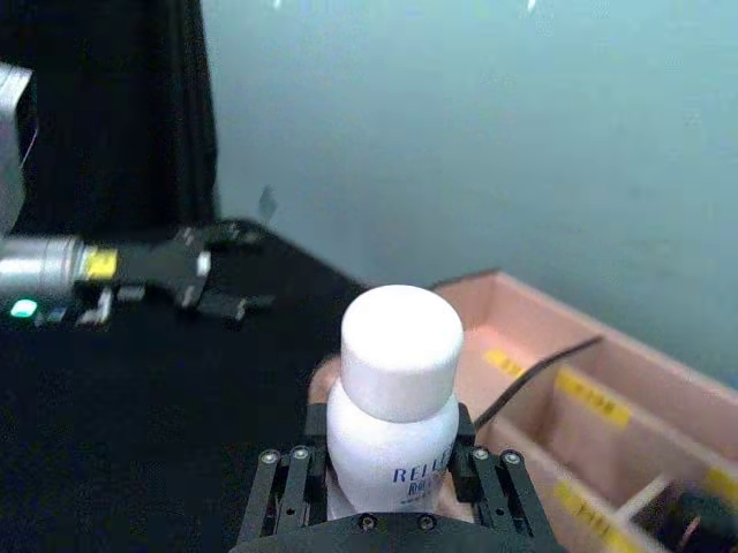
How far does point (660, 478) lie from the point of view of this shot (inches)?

10.0 in.

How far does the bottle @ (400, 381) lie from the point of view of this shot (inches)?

4.6 in.

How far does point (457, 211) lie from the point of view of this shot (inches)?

20.4 in.

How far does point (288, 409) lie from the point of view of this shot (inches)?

16.8 in.

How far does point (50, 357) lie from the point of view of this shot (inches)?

18.2 in.

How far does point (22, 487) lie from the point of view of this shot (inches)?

13.0 in.

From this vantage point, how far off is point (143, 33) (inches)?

33.0 in.

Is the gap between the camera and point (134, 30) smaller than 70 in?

Yes.

